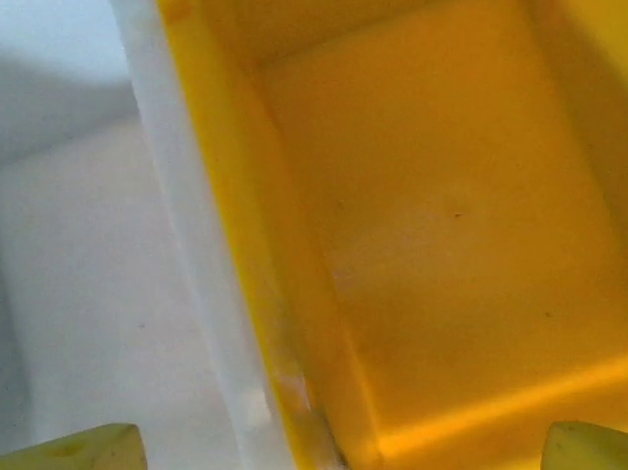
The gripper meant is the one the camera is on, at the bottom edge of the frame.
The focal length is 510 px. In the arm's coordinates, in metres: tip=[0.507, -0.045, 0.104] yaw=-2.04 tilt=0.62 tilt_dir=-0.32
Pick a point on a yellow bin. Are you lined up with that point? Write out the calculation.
Yellow bin: pixel (476, 149)
Spot straight below the gripper: (349, 435)
Error right in the picture: about 0.040 m
Error up in the picture: about 0.087 m
Picture right, in the arm's axes = (cos(yaw), sin(yaw)) = (cos(-2.04), sin(-2.04)) = (-0.452, -0.892)
Picture up, in the arm's axes = (-sin(yaw), cos(yaw)) = (0.892, -0.452)
Move = error right * picture right + error up * picture up = 0.040 * (-0.452, -0.892) + 0.087 * (0.892, -0.452) = (0.060, -0.075) m
New position = tip + move = (0.507, -0.045) + (0.060, -0.075) = (0.567, -0.120) m
Distance to move = sqrt(0.060^2 + (-0.075)^2) = 0.096 m
Lined up (within 0.02 m)? 0.096 >= 0.02, so no
